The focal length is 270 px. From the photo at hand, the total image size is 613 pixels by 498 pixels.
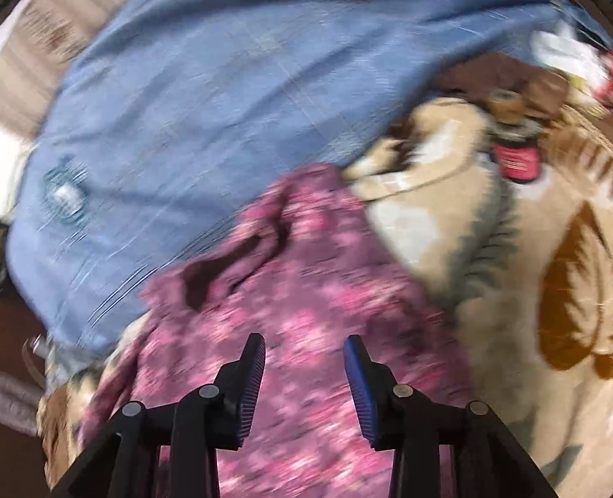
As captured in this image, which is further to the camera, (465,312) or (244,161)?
(244,161)

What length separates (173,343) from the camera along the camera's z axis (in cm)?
31.0

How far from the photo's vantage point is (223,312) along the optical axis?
30.7 centimetres

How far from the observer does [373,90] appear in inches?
9.30

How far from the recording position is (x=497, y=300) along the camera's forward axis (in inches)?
6.22

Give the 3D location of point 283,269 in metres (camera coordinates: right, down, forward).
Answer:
(-0.025, 0.023, 0.291)

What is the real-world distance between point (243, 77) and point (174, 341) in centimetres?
33.9

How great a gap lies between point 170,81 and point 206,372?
35.2 centimetres

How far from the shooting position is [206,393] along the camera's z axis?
6.9 cm

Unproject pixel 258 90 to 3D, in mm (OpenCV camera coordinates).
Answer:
(-51, -174, 249)

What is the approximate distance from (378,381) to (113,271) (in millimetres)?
466

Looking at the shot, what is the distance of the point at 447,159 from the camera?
221 mm

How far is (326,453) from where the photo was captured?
144 mm

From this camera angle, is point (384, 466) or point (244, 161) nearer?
point (384, 466)

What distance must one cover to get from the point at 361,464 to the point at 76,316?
2.108 feet

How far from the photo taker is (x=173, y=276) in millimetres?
315

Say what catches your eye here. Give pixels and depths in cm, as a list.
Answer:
- blue cloth (208, 106): 25.8 cm

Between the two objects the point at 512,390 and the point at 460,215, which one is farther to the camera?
the point at 460,215
